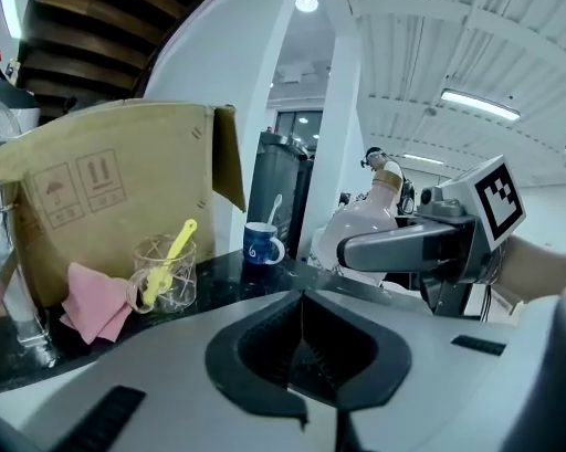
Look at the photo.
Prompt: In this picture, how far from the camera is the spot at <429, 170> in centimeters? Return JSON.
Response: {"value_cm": 306.6}

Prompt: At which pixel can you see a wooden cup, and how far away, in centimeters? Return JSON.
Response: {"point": null, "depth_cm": null}

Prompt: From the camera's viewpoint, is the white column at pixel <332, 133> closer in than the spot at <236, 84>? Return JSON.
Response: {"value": false}

